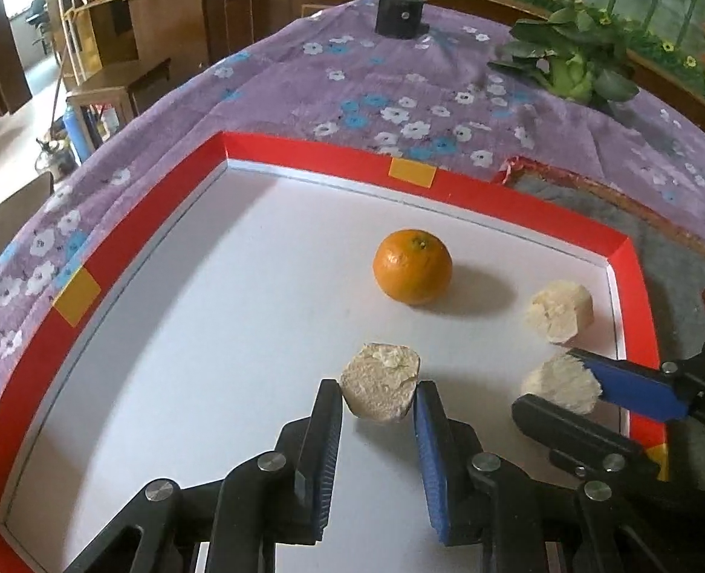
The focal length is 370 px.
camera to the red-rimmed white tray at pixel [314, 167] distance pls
21.6 cm

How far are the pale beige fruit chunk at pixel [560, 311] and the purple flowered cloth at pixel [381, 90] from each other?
26.0 cm

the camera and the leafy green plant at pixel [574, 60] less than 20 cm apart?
no

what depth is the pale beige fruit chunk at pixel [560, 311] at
14.3 cm

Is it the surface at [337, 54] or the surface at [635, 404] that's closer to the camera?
the surface at [635, 404]

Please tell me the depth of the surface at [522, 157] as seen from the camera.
24.9 cm

